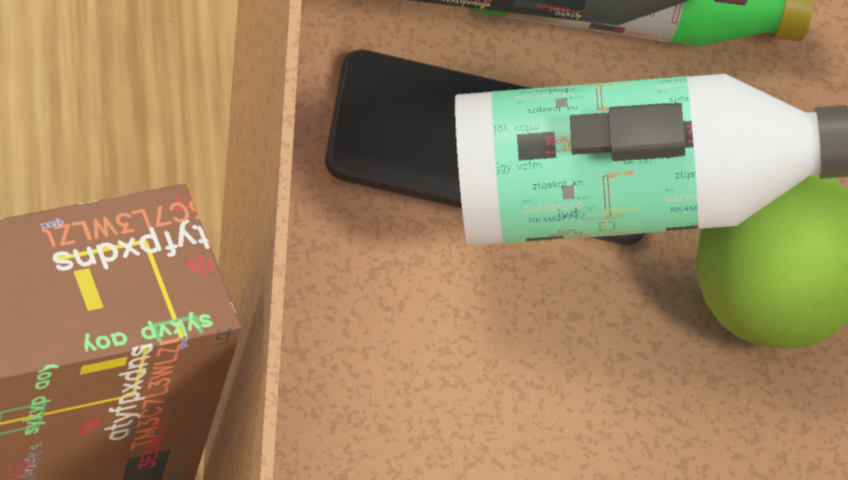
How far into the scene is the bottle at (634, 196), counting from the camera? About 4.5 ft
Tell me the distance from the viewpoint to the spot at pixel (832, 39). About 5.2 ft
distance camera the spot at pixel (562, 383) About 4.7 ft
